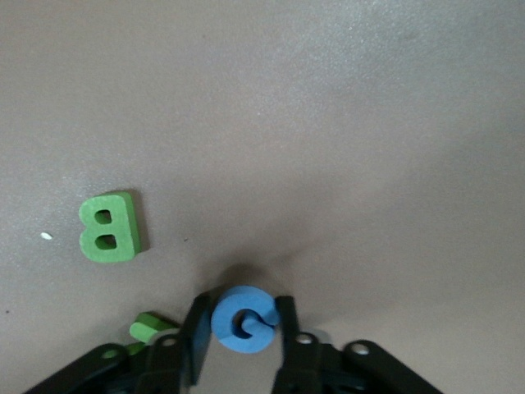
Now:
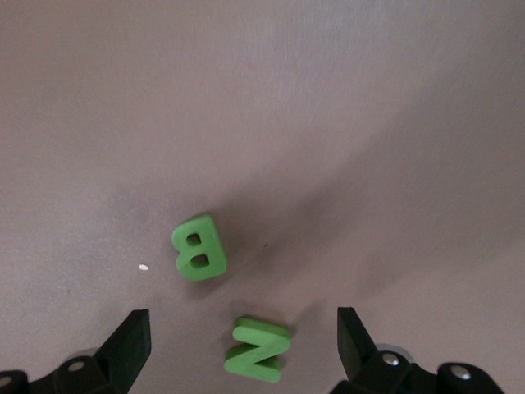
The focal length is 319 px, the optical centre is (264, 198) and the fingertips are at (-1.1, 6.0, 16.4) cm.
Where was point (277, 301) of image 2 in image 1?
[188, 303]
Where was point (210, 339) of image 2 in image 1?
[107, 330]
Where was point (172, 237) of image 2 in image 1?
[80, 209]
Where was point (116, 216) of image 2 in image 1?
[23, 172]
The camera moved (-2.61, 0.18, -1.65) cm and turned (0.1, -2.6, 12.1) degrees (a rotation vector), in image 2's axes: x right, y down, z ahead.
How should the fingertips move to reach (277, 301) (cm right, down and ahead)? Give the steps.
In image 1: (188, 303)
Lens distortion: small
Without the rotation = (188, 303) rotated by (-0.1, 2.6, -12.1) degrees = (226, 315)
Shift in x = 226 - 277 = -51 px
Pixels from centre = 226 - 264 = -38 px
Depth = (focal length × move right - pixels from centre × move ahead) / shift = (319 × (-2.61) - (-38) × (-1.65)) / (-51) = (-832.59 - 62.7) / (-51) = -895.29 / (-51) = 17.6 cm
Right of the camera = (x - centre x) × depth / focal length = (277 - 264) × 17.6 / 319 = 0.7 cm
Down from the camera = (y - centre y) × depth / focal length = (301 - 198) × 17.6 / 319 = 5.7 cm
Offset = (right, down, depth) - fingertips = (0.7, 5.7, 17.6) - (-1.1, 6.0, 16.4) = (1.8, -0.3, 1.2) cm
Between the fingers? maybe
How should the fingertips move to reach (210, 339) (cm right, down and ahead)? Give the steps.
In image 1: (107, 330)
Lens distortion: small
Without the rotation = (107, 330) rotated by (-0.1, 2.6, -12.1) degrees = (155, 356)
Shift in x = 155 - 210 = -55 px
Pixels from centre = 155 - 264 = -109 px
Depth = (focal length × move right - pixels from centre × move ahead) / shift = (319 × (-2.61) - (-109) × (-1.65)) / (-55) = (-832.59 - 179.85) / (-55) = -1012.44 / (-55) = 18.4 cm
Right of the camera = (x - centre x) × depth / focal length = (210 - 264) × 18.4 / 319 = -3.1 cm
Down from the camera = (y - centre y) × depth / focal length = (339 - 198) × 18.4 / 319 = 8.1 cm
Offset = (right, down, depth) - fingertips = (-3.1, 8.1, 18.4) - (-1.1, 6.0, 16.4) = (-2.0, 2.1, 2.0) cm
Between the fingers? no
